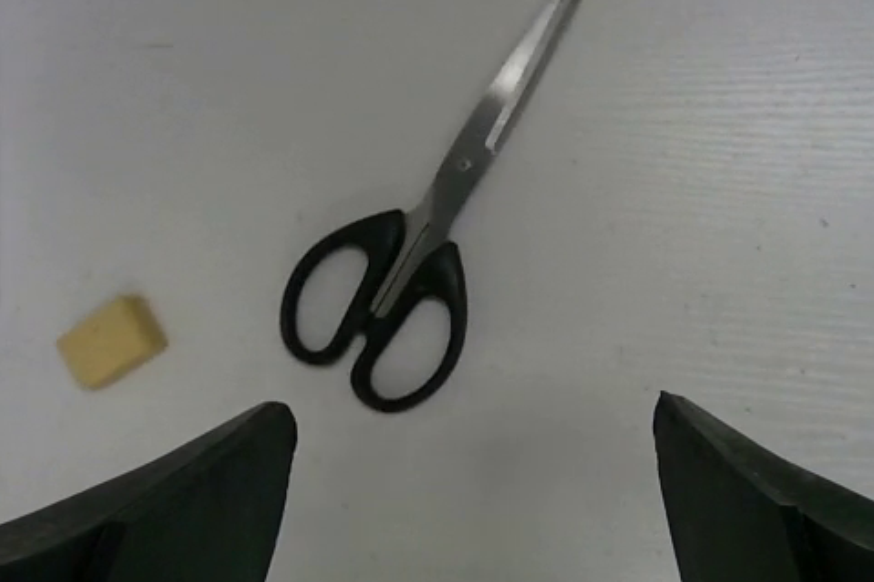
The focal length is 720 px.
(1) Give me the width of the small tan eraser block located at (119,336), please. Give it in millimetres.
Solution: 24
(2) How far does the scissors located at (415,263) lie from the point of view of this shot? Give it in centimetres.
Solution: 24.2
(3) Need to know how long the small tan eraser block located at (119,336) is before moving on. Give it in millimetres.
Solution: 35
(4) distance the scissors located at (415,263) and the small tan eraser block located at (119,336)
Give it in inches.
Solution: 4.3
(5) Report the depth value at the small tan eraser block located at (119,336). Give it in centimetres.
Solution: 25.4
